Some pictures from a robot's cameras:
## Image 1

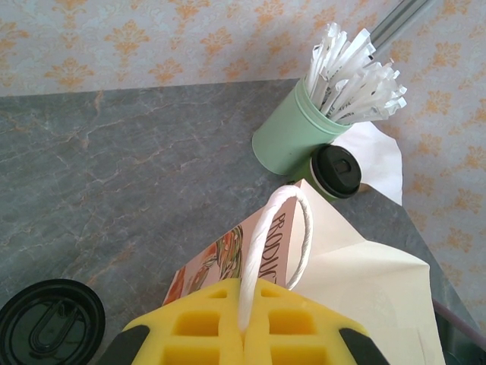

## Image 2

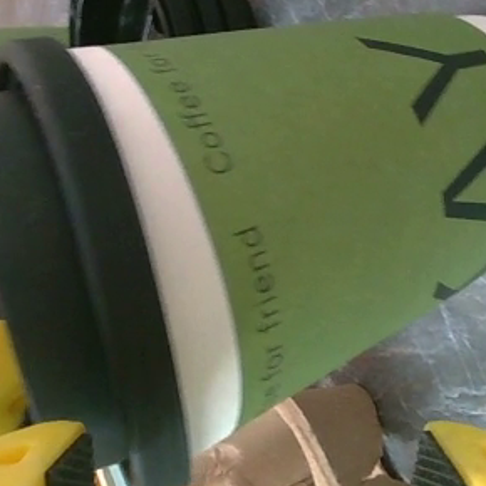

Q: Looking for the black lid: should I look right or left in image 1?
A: right
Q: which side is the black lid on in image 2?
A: left
